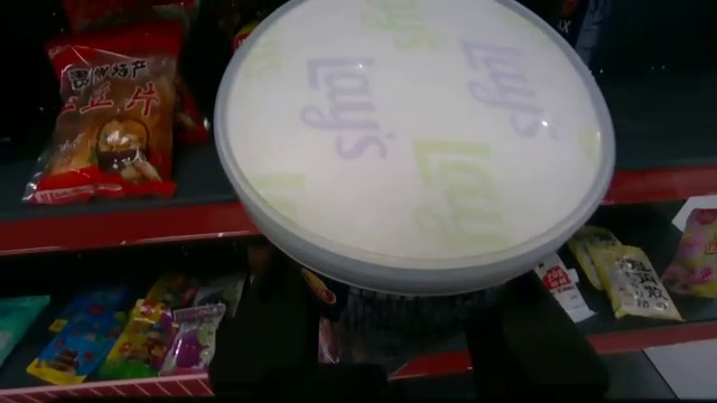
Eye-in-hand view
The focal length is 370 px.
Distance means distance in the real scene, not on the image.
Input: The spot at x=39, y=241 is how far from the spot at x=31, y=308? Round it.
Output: Estimated: 57cm.
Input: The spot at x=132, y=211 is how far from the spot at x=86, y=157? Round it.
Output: Estimated: 10cm.
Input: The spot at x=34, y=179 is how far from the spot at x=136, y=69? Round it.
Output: Estimated: 19cm.
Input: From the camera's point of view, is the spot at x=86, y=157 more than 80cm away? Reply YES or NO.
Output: NO
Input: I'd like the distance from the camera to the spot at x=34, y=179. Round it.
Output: It's about 46cm away.
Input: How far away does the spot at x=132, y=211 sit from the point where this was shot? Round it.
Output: Close to 42cm.
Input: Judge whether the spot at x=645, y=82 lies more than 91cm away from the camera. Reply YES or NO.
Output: NO
